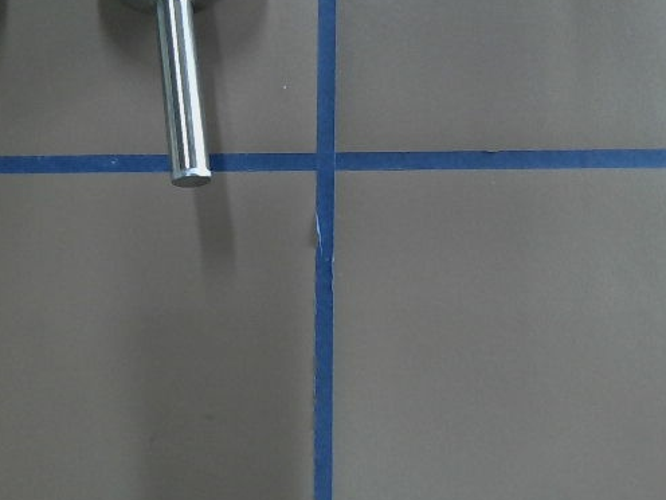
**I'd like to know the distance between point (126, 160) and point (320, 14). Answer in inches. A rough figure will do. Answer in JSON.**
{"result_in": 5}

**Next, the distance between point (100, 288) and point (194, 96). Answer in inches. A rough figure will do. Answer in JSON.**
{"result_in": 5}

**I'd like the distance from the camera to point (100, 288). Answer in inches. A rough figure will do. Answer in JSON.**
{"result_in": 13}

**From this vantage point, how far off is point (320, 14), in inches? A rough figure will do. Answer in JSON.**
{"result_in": 13}

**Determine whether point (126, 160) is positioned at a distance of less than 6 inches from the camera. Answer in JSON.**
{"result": false}

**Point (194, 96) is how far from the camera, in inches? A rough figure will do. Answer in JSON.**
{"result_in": 11}

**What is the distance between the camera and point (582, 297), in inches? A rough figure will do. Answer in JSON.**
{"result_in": 13}

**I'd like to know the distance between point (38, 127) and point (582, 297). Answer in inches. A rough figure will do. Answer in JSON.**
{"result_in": 12}

